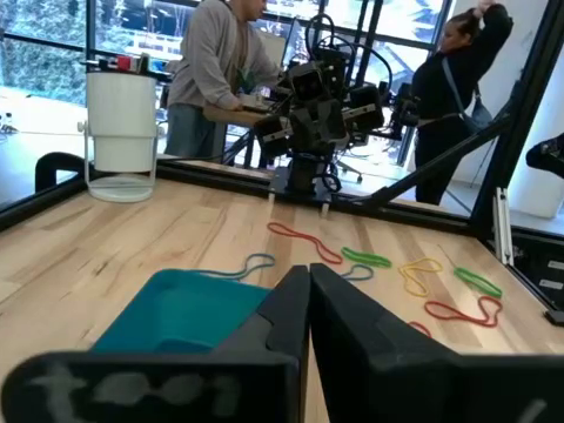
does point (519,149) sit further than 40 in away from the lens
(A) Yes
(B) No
(B) No

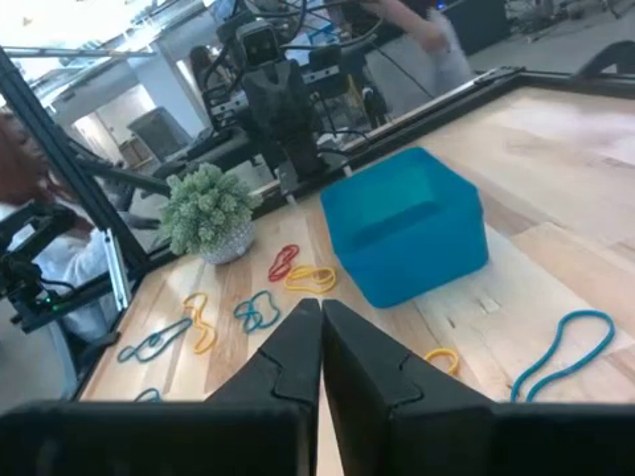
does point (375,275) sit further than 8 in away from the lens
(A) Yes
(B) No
(A) Yes

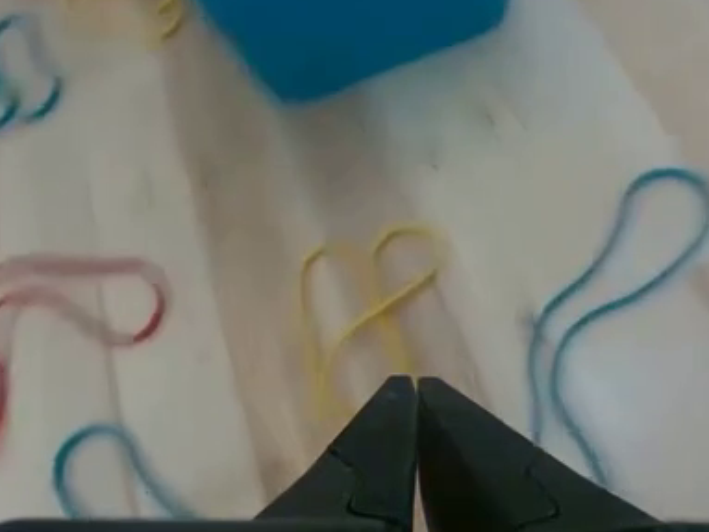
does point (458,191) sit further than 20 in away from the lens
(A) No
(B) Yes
(A) No

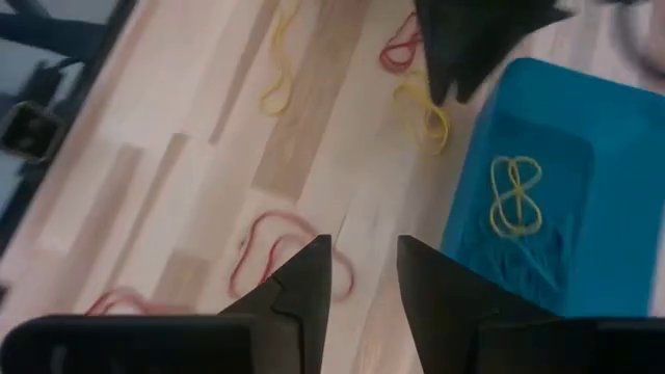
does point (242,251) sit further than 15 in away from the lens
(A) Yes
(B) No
(B) No

